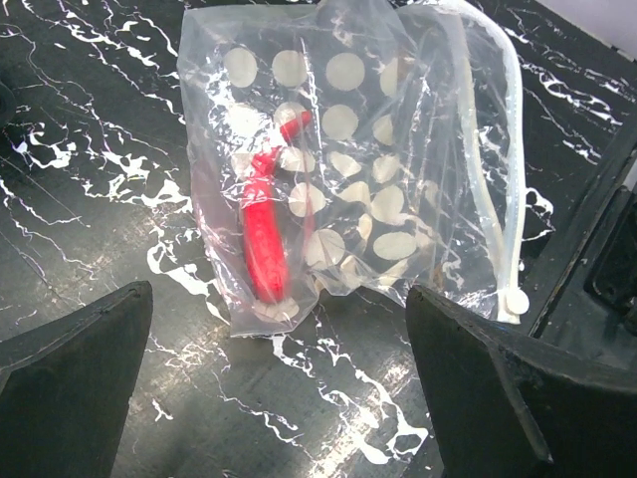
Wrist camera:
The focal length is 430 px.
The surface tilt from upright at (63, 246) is 90 degrees.
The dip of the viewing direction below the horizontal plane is 60 degrees.
